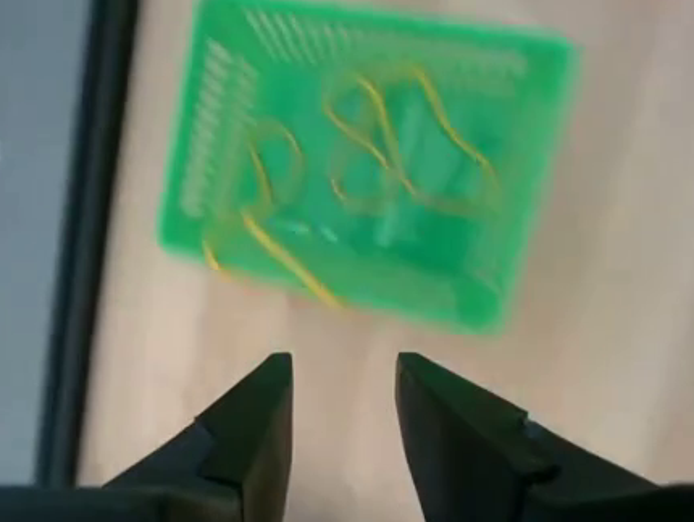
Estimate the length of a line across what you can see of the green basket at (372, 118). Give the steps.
Actual size ≈ 15.0 cm
Edges: (179, 123), (539, 188)
Size in the image = √((539 − 179)² + (188 − 123)²) = 366 px
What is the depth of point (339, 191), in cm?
26.4
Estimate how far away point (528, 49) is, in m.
0.189
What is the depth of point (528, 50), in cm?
19.0
